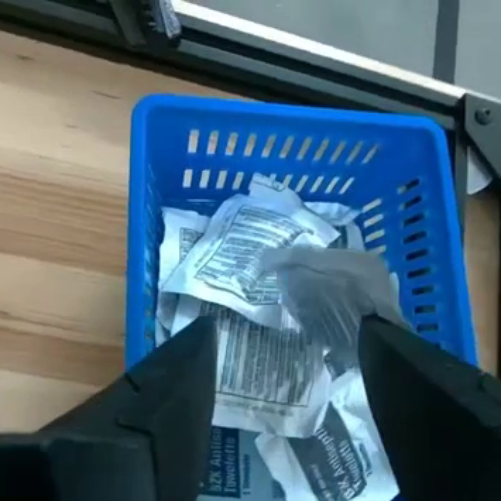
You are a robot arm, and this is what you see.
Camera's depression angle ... 73°
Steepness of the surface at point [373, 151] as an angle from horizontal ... 67°
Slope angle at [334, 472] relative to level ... 4°
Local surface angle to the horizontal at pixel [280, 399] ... 2°
